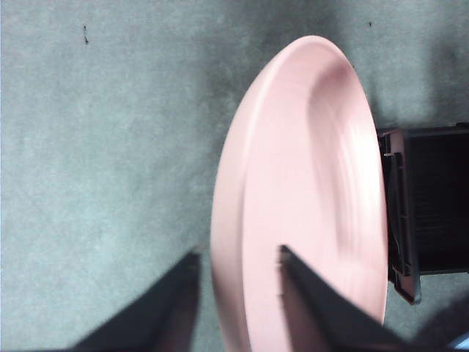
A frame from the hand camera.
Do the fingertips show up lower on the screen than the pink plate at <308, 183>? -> yes
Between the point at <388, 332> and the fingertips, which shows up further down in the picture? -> the point at <388, 332>
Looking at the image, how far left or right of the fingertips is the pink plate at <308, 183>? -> right: 1.7in
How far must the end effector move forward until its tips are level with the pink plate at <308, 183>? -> 3.7in
